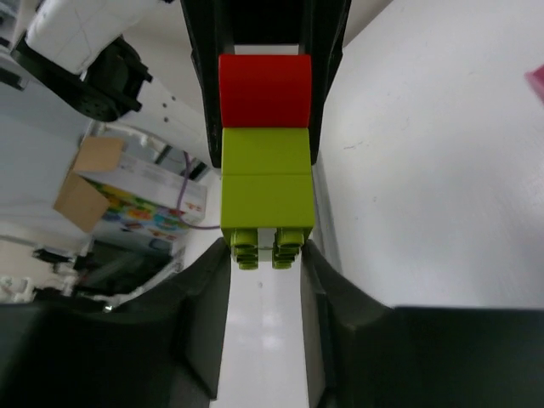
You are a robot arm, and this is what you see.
[request] How far apart, point to point, are pixel (8, 272) and pixel (260, 91), in cm? Tell me briefly.
[reply] Around 336.9 centimeters.
[request] Pixel (110, 34) vs pixel (8, 272): is the first one nearer the camera? Reply YES or NO.
[reply] YES
[request] Depth estimate for pixel (31, 32), please. Use cm. Tell me briefly.
[reply] I'd say 33.1 centimeters.
